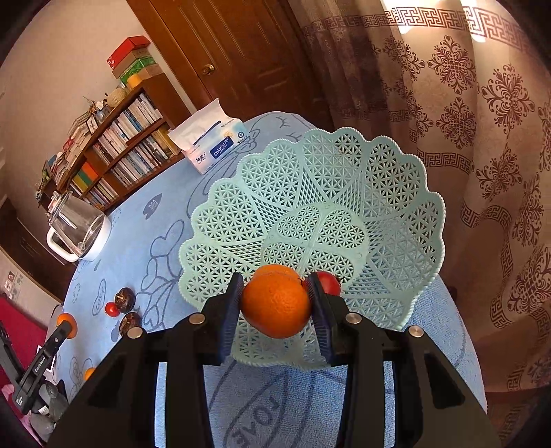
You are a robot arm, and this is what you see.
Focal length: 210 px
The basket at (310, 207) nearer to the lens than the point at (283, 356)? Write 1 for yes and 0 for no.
0

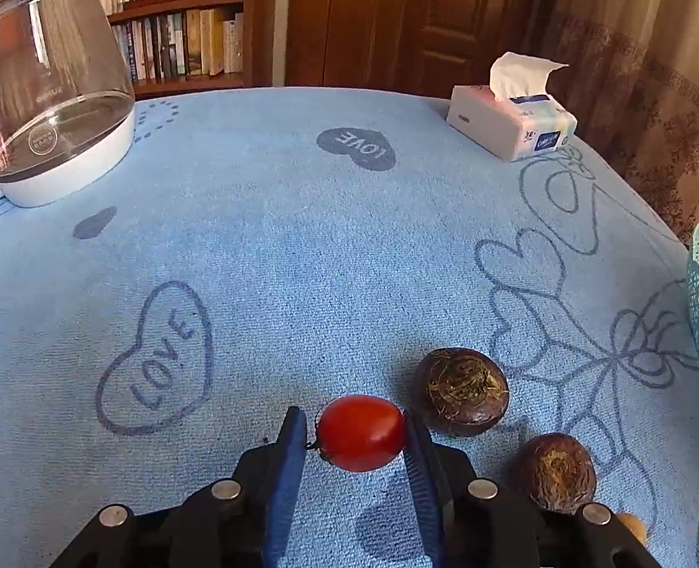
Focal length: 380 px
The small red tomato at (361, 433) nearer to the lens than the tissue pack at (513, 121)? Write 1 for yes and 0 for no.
1

